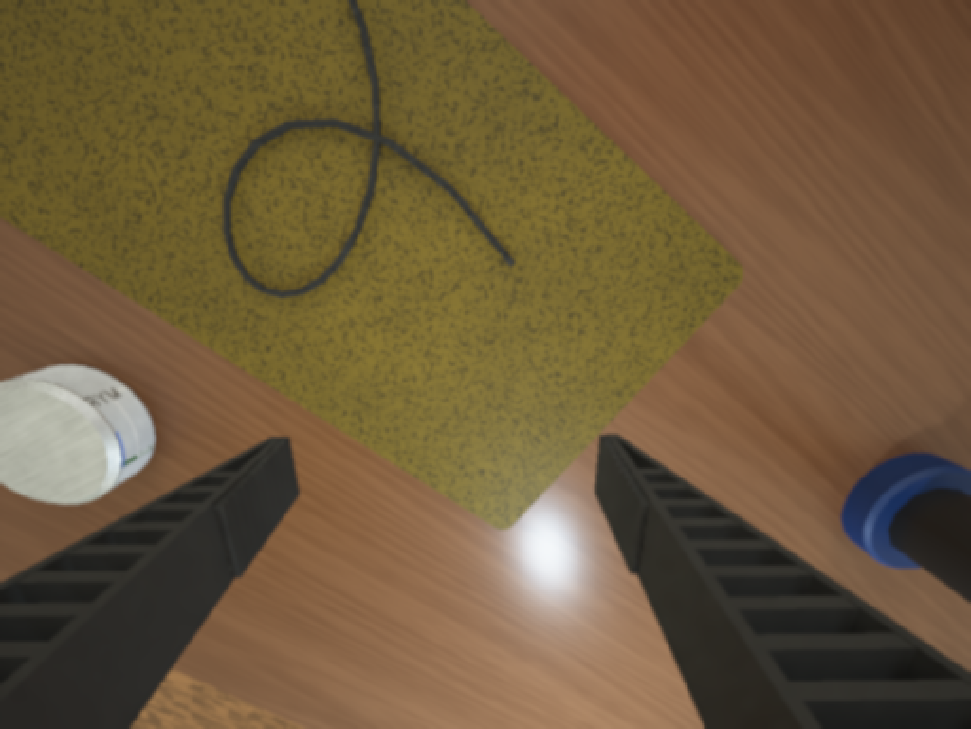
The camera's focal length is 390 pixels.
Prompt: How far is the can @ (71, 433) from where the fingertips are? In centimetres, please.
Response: 26.7 centimetres

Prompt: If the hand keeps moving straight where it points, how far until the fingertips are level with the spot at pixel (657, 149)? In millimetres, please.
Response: 160 millimetres

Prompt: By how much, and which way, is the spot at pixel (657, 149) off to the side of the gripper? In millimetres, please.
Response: Right by 110 millimetres

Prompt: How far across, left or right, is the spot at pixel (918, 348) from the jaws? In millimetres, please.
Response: Right by 305 millimetres

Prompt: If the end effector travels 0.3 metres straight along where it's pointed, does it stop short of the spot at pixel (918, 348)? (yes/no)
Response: No

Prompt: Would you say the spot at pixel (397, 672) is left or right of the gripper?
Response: Left

